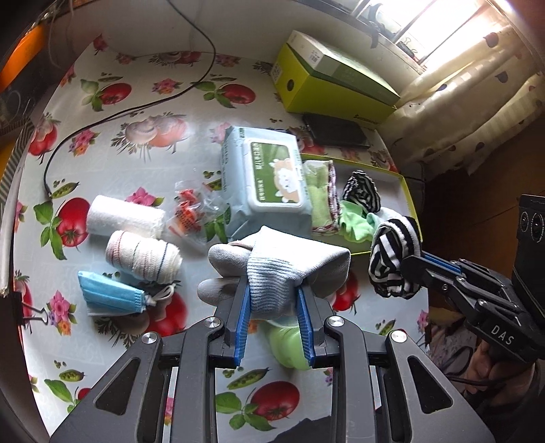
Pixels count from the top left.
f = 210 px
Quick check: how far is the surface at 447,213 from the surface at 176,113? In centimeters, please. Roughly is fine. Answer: 109 cm.
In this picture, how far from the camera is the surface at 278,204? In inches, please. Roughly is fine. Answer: 8 in.
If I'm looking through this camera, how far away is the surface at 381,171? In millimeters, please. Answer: 365 mm.
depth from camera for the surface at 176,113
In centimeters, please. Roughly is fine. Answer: 28 cm.
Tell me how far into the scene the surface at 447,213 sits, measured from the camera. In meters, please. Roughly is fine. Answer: 0.73 m.
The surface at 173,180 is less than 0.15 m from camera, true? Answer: Nope.
